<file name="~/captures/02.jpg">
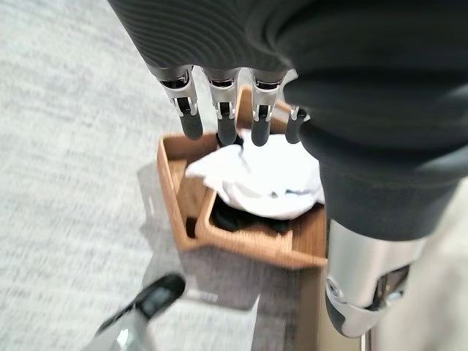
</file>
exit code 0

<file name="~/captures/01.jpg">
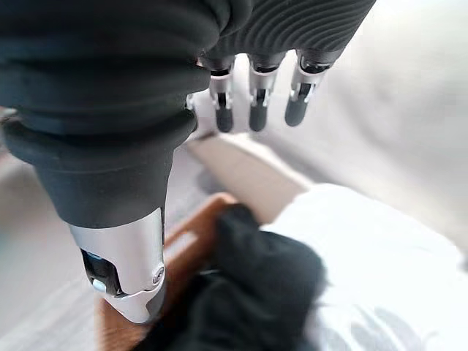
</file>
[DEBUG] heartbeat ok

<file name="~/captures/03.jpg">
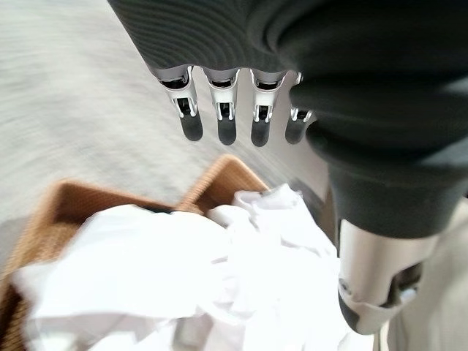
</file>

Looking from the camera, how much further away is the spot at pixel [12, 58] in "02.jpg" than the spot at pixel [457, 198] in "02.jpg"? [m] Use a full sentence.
Subtracting the depth of the spot at pixel [457, 198] in "02.jpg" from that of the spot at pixel [12, 58] in "02.jpg" gives 0.169 m.
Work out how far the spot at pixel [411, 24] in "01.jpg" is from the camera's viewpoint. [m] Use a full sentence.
The depth of the spot at pixel [411, 24] in "01.jpg" is 0.212 m.
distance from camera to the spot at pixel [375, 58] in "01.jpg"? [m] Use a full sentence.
Seen from the camera, the spot at pixel [375, 58] in "01.jpg" lies at a depth of 0.232 m.
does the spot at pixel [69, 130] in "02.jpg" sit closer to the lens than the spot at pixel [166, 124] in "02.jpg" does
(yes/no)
Yes
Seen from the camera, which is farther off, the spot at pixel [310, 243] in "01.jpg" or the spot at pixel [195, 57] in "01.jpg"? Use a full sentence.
Depth comparison of the spot at pixel [310, 243] in "01.jpg" and the spot at pixel [195, 57] in "01.jpg": the farther is the spot at pixel [310, 243] in "01.jpg".
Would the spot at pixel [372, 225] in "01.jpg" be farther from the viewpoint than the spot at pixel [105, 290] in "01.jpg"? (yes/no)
Yes
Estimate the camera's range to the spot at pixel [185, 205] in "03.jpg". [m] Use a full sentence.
The distance from the camera to the spot at pixel [185, 205] in "03.jpg" comes out to 0.323 m.
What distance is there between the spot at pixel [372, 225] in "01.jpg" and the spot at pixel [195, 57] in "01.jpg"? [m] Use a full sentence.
A straight line from the spot at pixel [372, 225] in "01.jpg" to the spot at pixel [195, 57] in "01.jpg" would be 0.285 m long.
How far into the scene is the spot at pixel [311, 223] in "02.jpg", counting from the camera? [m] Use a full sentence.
The estimated depth of the spot at pixel [311, 223] in "02.jpg" from the camera is 0.550 m.
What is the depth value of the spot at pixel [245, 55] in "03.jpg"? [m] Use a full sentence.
From where the picture was taken, the spot at pixel [245, 55] in "03.jpg" is about 0.077 m away.
